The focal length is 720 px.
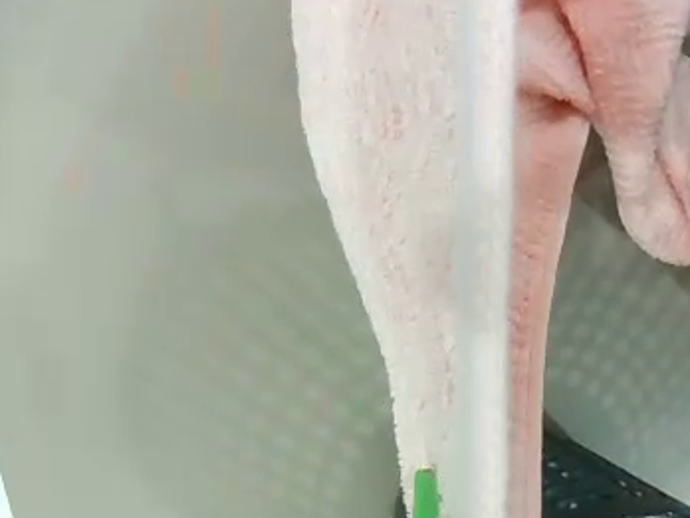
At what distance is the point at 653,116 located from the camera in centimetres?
44.2

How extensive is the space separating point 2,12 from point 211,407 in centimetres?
32.6

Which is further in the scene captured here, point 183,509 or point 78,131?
point 183,509

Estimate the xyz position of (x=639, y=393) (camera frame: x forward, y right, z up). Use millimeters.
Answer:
(554, 244, -110)

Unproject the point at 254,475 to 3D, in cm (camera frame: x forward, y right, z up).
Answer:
(52.4, -7.1, -16.2)

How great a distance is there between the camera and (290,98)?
48.8 centimetres

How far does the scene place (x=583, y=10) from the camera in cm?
43.5

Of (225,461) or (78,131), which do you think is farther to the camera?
(225,461)

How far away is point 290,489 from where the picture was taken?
0.529 meters

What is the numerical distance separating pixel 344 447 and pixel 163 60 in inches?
12.23

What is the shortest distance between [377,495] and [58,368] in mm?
262

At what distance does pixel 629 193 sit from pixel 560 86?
0.097 m

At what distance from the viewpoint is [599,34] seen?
433 mm

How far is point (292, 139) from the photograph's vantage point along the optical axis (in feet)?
1.615

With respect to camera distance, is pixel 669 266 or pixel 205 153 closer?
pixel 205 153

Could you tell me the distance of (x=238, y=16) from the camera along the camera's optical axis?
1.561 feet

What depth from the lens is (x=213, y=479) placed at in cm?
52.1
